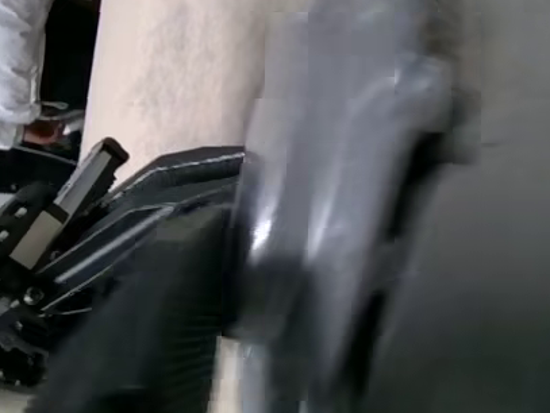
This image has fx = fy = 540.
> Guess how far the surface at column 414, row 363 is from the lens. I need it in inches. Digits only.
2.5
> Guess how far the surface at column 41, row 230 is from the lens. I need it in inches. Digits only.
6.0
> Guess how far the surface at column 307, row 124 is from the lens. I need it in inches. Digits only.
2.8
